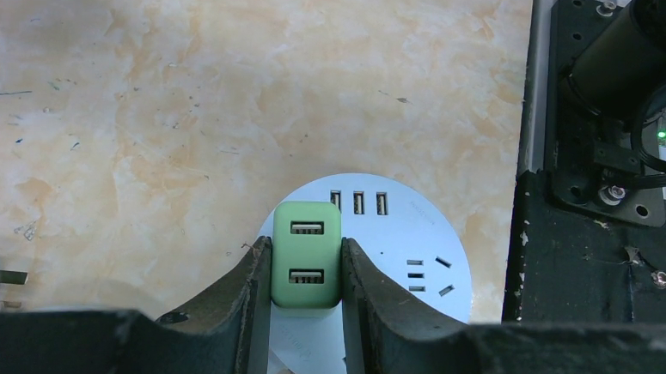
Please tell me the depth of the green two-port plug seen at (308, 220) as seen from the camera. 13.9 centimetres.
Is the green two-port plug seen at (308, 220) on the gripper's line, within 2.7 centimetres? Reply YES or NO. YES.
